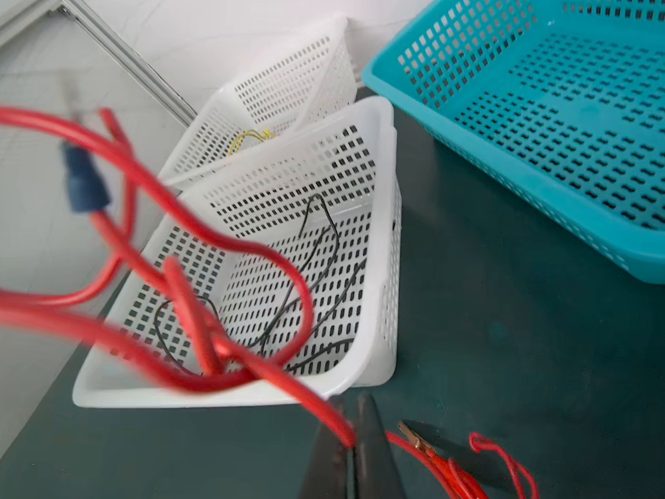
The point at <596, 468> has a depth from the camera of 0.199 m.
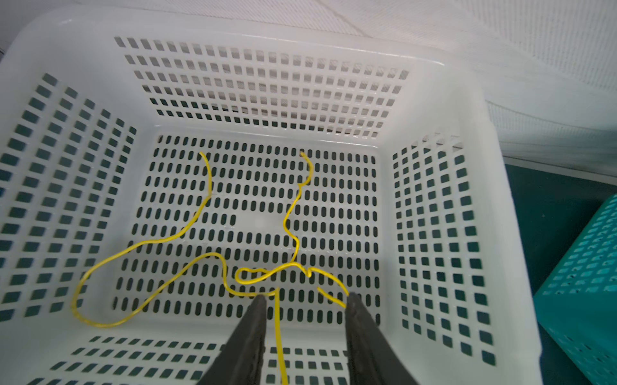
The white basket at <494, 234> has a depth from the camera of 0.137 m.
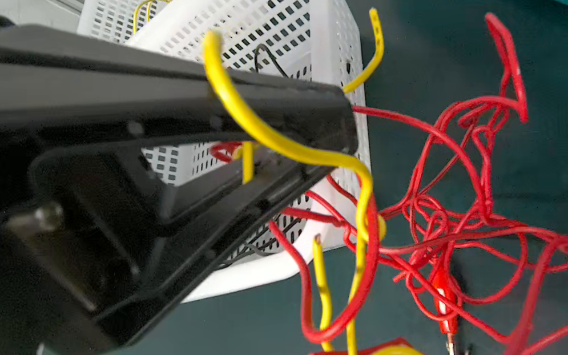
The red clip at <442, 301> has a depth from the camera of 0.232 m.
